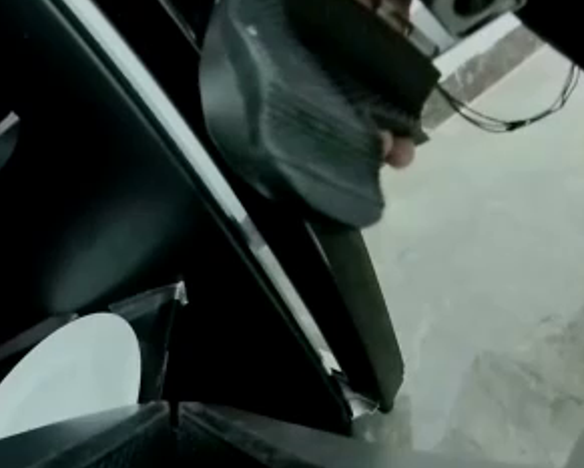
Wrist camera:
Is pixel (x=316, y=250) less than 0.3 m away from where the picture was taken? Yep
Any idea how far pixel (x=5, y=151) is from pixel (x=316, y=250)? 0.179 m
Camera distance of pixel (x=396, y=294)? 0.427 m
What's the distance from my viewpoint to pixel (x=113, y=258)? 0.148 m
